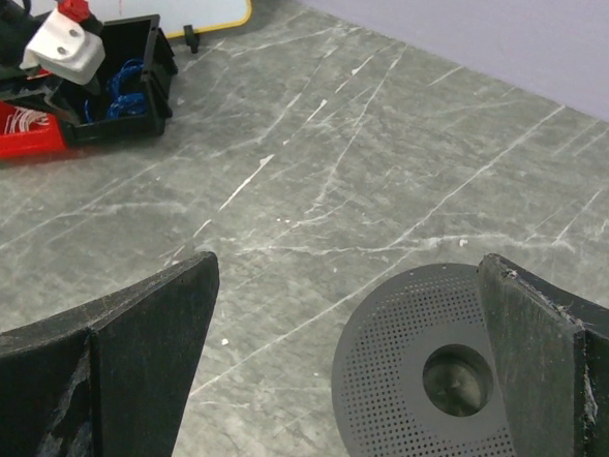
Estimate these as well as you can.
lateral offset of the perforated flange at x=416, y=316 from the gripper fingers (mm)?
right: 49 millimetres
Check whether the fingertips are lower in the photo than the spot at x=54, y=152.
yes
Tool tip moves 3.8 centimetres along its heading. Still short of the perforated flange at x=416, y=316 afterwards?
yes
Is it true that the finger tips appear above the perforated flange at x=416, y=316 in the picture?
yes
